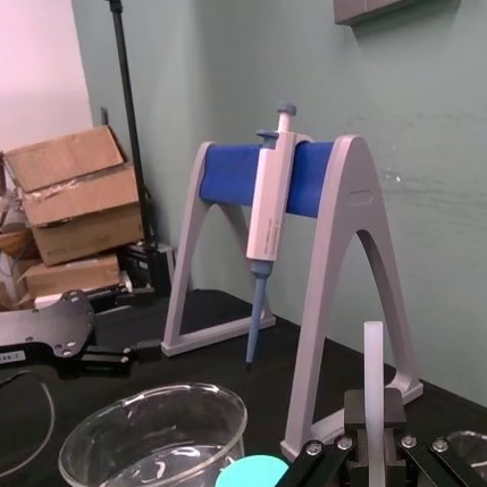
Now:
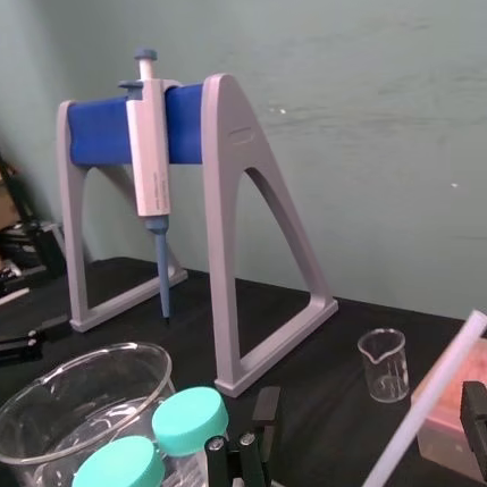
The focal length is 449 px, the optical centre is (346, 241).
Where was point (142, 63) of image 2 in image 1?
[282, 116]
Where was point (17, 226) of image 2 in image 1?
[139, 243]
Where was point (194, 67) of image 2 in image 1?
[323, 126]
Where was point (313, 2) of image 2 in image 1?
[449, 81]
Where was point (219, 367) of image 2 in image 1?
[289, 428]
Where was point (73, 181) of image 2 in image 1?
[196, 213]
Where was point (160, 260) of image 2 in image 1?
[256, 303]
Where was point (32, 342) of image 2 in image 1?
[124, 359]
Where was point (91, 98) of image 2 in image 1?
[227, 142]
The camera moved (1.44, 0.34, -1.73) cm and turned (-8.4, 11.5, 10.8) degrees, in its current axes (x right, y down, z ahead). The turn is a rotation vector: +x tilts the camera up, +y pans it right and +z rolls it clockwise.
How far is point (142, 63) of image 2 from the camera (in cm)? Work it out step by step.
In image 1: (282, 116)
Lens distortion: small
With the camera's turn undone = (282, 116) rotated by (8.4, -11.5, -10.8) degrees = (148, 57)
Parallax in x = 148 - 142 = 6 px, too small to triangulate
Depth by eye: about 38.8 cm
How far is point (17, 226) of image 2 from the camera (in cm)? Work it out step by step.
In image 1: (139, 243)
Lens distortion: small
With the camera's turn undone = (139, 243) rotated by (8.4, -11.5, -10.8) degrees = (14, 226)
Parallax in x = 14 - 17 = -3 px, too small to triangulate
Depth by eye: about 154.7 cm
